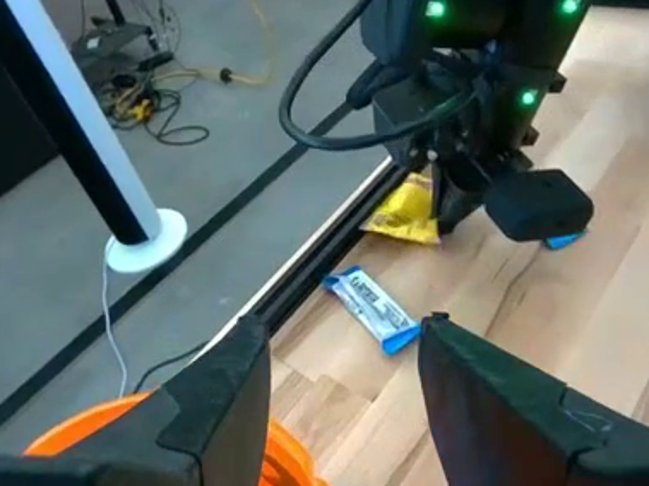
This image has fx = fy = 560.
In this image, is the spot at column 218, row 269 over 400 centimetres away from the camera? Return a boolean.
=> false
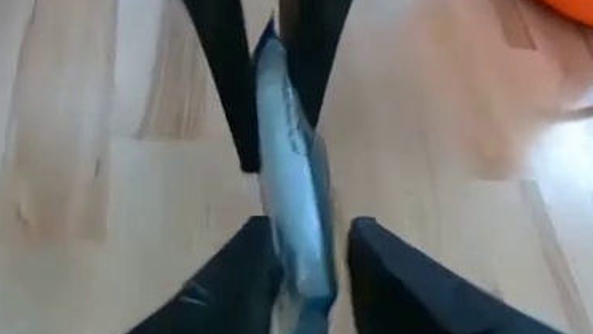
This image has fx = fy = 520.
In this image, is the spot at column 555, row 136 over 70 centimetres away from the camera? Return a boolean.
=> false
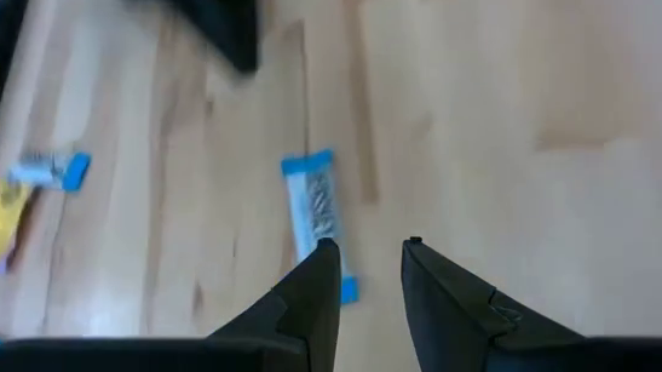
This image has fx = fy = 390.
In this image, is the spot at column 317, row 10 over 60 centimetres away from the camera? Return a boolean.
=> false
